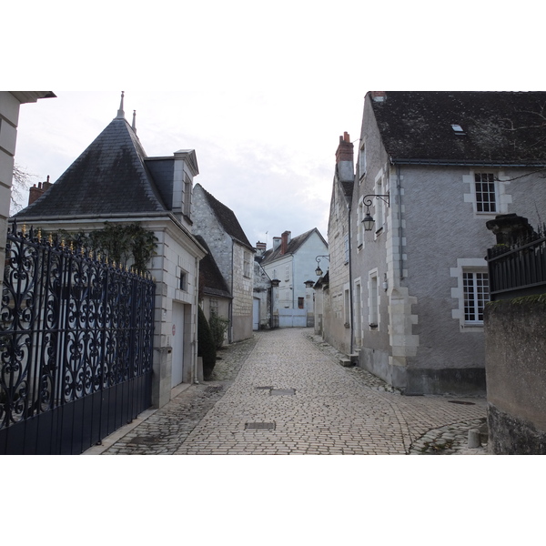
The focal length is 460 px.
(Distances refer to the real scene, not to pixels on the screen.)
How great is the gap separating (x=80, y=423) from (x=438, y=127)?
414 inches

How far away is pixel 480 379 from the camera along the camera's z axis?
32.3 feet

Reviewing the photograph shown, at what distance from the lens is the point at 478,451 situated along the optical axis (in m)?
5.31

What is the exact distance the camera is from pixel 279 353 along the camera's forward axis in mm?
16797

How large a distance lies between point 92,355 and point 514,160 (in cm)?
997

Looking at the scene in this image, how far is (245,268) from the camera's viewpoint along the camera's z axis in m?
23.4

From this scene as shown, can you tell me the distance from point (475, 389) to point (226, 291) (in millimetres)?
12607

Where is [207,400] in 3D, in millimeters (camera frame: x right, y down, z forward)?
(-1231, 2386, 8516)

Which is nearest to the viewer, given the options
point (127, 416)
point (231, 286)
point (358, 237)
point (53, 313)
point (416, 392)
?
point (53, 313)

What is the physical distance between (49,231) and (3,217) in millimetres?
5114

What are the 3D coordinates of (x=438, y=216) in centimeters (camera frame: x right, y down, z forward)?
(378, -130, 1045)

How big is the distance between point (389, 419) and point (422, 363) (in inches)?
130

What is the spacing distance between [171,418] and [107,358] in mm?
1896

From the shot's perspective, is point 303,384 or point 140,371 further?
point 303,384

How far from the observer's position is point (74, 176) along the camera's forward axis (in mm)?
9273

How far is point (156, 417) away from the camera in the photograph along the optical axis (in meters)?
7.06

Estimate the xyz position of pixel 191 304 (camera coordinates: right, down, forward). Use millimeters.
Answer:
(-1867, 720, 10461)

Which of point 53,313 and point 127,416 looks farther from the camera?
point 127,416

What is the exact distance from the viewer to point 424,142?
1098 centimetres

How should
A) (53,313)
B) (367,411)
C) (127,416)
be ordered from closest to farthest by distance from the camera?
(53,313)
(127,416)
(367,411)

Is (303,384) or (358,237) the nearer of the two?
(303,384)

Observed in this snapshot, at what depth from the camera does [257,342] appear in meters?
21.6

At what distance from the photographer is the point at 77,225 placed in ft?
26.8
